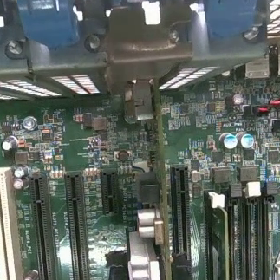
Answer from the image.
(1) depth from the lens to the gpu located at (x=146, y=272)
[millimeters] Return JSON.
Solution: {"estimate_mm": 123}
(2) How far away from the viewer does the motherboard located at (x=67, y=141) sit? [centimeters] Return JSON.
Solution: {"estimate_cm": 19.6}
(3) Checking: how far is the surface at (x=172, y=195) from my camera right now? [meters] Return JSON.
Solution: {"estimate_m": 0.198}
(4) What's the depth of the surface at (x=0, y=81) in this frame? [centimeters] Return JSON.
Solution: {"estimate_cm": 10.1}
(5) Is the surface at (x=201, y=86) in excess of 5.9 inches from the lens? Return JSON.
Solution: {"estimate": true}
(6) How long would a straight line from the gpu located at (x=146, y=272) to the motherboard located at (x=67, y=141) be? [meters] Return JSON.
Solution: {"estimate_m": 0.097}
